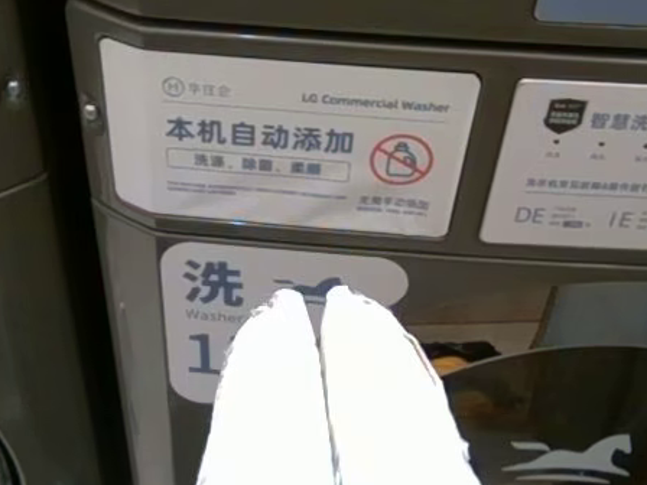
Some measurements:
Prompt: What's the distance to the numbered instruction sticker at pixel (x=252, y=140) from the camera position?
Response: 19.7 in

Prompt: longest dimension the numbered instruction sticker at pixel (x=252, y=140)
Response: 7.5 in

